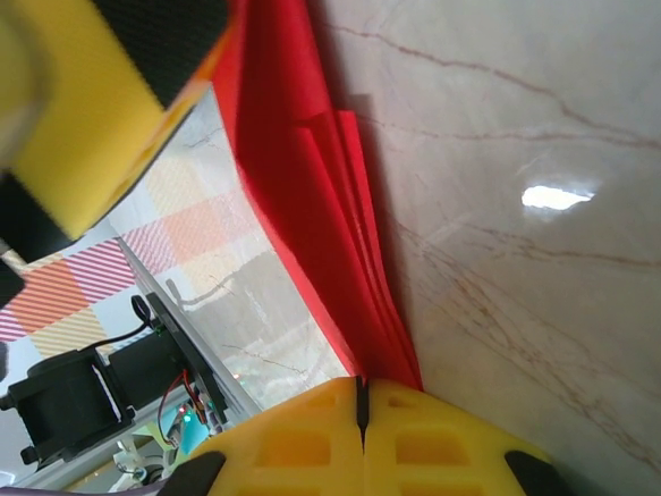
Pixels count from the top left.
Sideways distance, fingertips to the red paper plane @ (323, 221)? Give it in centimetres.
0.7 centimetres left
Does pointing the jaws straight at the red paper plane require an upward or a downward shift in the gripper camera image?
Up
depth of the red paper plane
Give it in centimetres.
Roughly 7.7 centimetres
